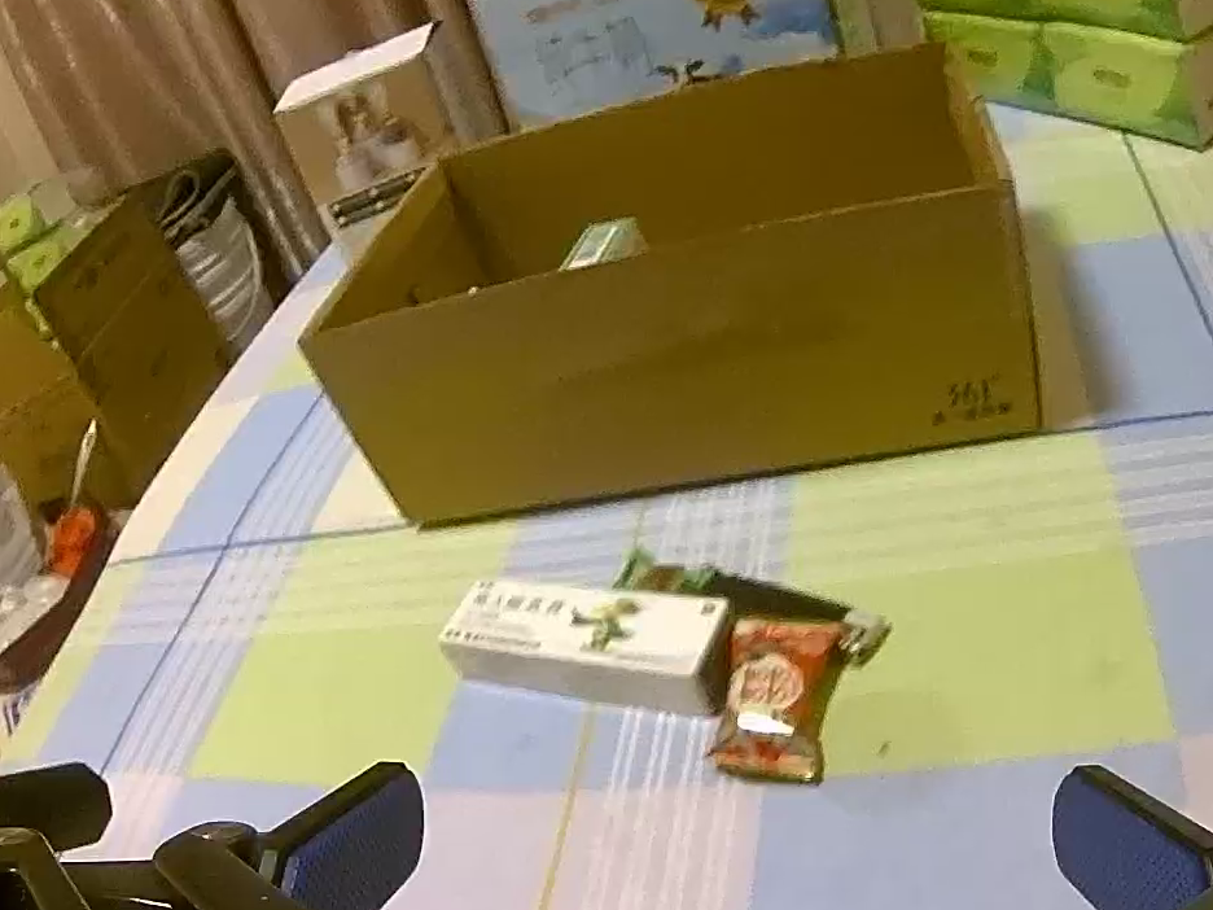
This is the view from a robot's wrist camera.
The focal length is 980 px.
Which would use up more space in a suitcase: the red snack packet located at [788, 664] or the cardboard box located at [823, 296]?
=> the cardboard box
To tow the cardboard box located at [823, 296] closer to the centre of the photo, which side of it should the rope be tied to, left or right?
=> left
